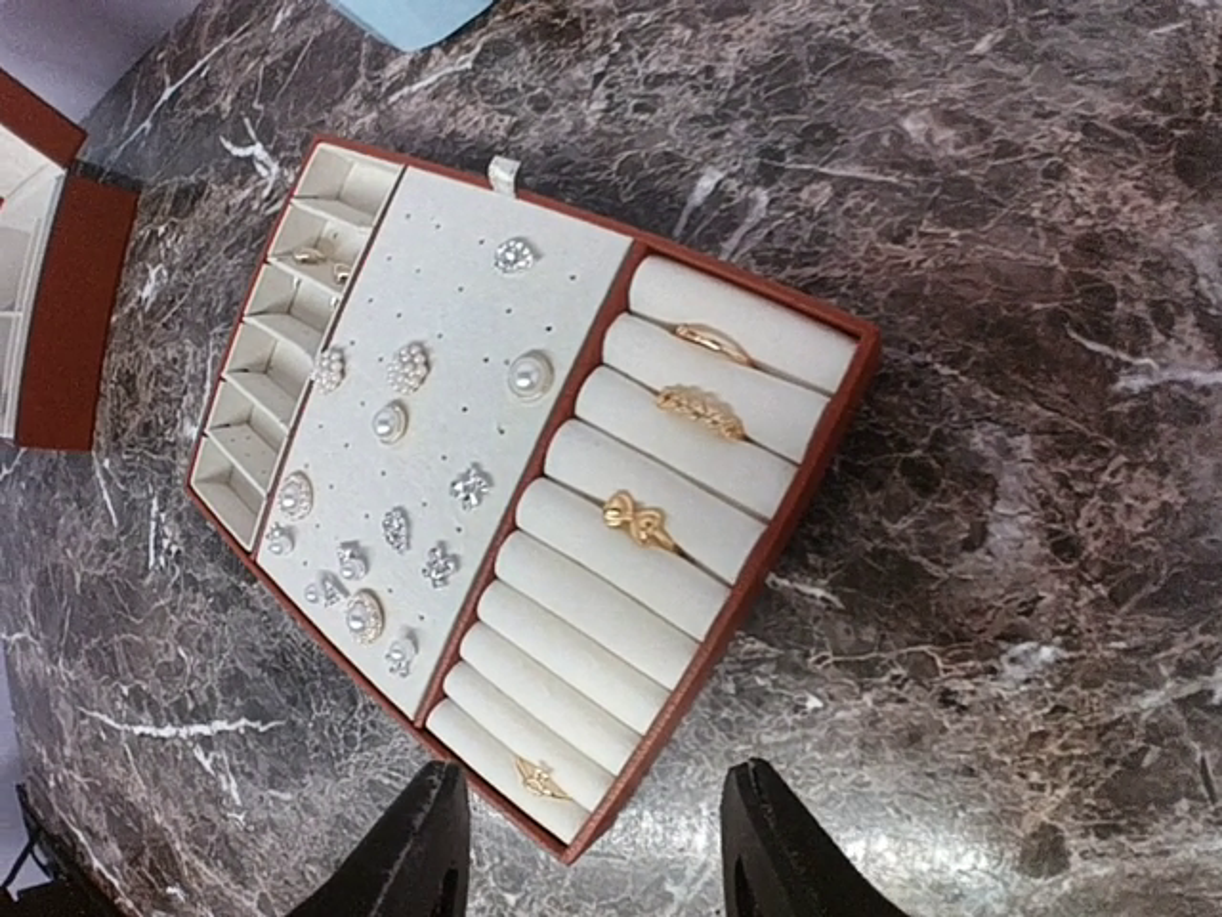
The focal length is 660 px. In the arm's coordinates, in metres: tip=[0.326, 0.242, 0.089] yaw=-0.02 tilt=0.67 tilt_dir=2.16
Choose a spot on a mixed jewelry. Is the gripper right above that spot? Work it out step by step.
Mixed jewelry: at (472, 488)
Spot straight below the gripper: (703, 694)
Offset right in the image ≈ -0.059 m
Offset up in the image ≈ 0.051 m
Image right, in the arm's axes = (cos(yaw), sin(yaw)) = (cos(-0.02), sin(-0.02)) = (1.000, -0.020)
Image up, in the arm's axes = (-sin(yaw), cos(yaw)) = (0.020, 1.000)
Move = offset right × image right + offset up × image up = -0.059 × (1.000, -0.020) + 0.051 × (0.020, 1.000) = (-0.058, 0.052) m
New position = tip + move = (0.326, 0.242) + (-0.058, 0.052) = (0.268, 0.294) m
Length of the move = √((-0.058)² + 0.052²) = 0.078 m
Lined up (within 0.02 m)? 0.078 ≥ 0.02, so no
